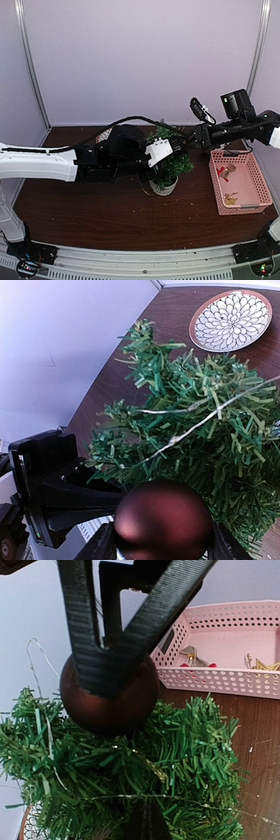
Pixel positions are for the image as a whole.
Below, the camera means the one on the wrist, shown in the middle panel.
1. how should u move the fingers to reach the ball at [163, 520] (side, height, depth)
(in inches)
0.0 inches to the right, 0.7 inches up, 0.2 inches back
